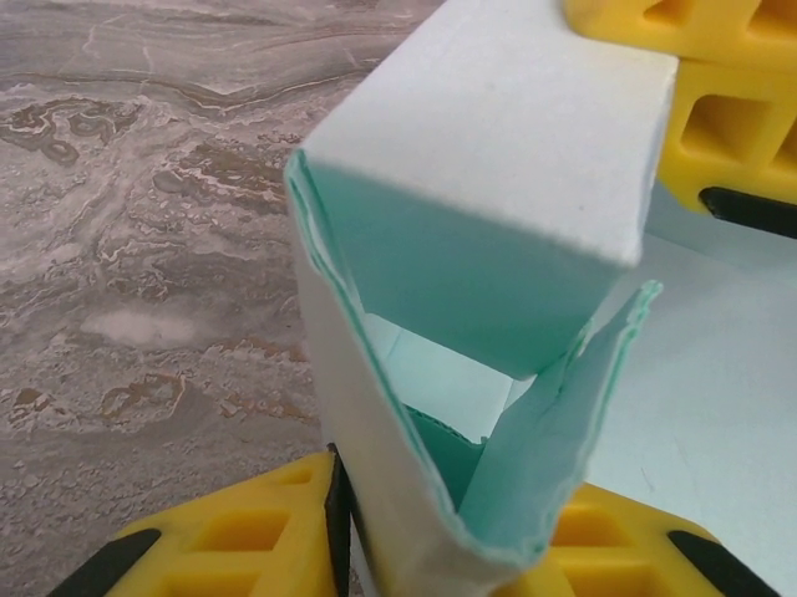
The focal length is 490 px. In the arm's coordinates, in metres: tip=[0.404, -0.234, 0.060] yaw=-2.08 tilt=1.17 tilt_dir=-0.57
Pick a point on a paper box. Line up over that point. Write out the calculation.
Paper box: pixel (498, 149)
Spot straight below the gripper: (388, 542)
Gap right in the picture ≈ 0.002 m
Gap up in the picture ≈ 0.016 m
Picture right, in the arm's axes = (cos(yaw), sin(yaw)) = (cos(-2.08), sin(-2.08)) = (-0.487, -0.873)
Picture up, in the arm's axes = (-sin(yaw), cos(yaw)) = (0.873, -0.487)
Move = gap right * picture right + gap up * picture up = 0.002 * (-0.487, -0.873) + 0.016 * (0.873, -0.487) = (0.013, -0.010) m
Target = tip + move = (0.404, -0.234) + (0.013, -0.010) = (0.417, -0.244) m
Length of the move = sqrt(0.013^2 + (-0.010)^2) = 0.016 m
Lined up before moving (within 0.02 m)? 0.016 < 0.02, so yes
